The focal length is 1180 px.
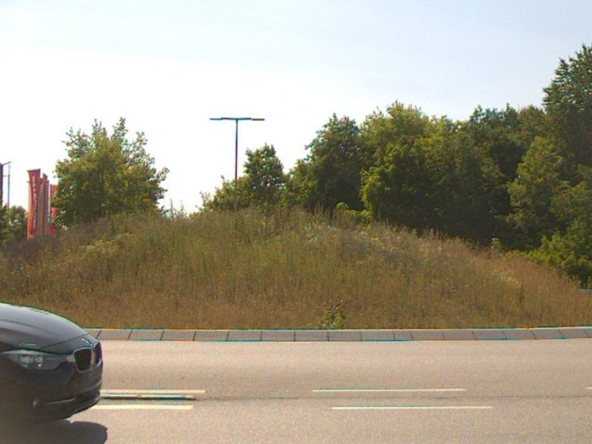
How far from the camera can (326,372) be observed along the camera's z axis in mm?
13464

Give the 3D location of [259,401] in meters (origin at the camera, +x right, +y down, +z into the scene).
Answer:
(-0.34, 1.59, 11.00)

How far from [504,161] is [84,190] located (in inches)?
1067

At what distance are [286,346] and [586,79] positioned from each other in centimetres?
5930

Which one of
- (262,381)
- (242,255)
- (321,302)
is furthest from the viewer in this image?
(242,255)

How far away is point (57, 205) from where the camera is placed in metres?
77.3

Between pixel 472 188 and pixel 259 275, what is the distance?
45.4m

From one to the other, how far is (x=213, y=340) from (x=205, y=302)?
6123mm

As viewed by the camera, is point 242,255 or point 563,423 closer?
point 563,423

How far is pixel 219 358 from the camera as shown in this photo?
15195 millimetres

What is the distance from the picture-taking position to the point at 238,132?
5497 centimetres

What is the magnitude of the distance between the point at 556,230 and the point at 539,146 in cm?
522

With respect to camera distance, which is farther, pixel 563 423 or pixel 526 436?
pixel 563 423

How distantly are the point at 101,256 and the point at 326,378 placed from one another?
657 inches

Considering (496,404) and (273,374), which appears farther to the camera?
(273,374)

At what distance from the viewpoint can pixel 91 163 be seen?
77.4m

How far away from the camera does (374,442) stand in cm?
880

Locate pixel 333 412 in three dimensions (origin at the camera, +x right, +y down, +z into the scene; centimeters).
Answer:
(33, 158, 1022)

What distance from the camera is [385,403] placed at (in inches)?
426

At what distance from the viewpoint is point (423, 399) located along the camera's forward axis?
11127mm

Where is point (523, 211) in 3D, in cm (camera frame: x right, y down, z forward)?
(1327, -57, 6796)

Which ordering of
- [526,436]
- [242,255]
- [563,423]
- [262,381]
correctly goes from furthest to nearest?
1. [242,255]
2. [262,381]
3. [563,423]
4. [526,436]

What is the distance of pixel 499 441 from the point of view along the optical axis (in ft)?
28.6
